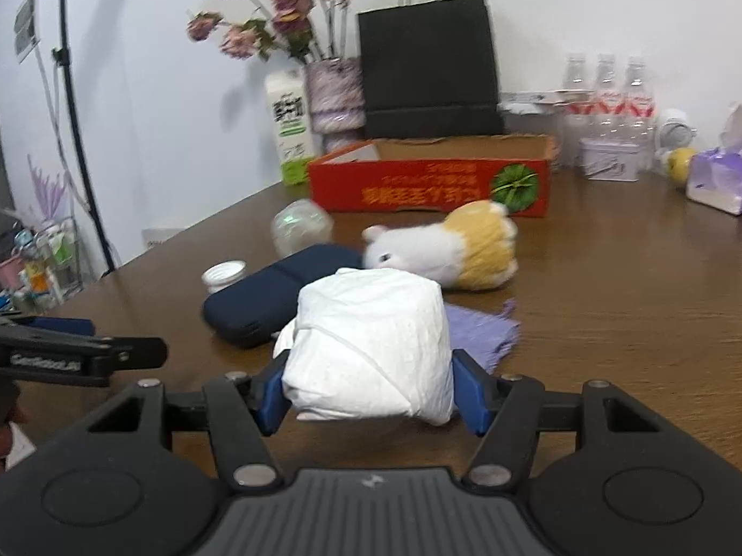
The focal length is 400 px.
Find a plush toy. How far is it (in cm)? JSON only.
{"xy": [454, 253], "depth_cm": 28.4}
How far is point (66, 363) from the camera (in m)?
0.14
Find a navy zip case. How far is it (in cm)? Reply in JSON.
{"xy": [271, 301], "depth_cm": 29.1}
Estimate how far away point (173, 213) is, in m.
1.22
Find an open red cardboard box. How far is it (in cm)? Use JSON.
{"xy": [427, 188], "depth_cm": 49.8}
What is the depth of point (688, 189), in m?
0.46
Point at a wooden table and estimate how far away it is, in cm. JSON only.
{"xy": [642, 307], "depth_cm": 25.8}
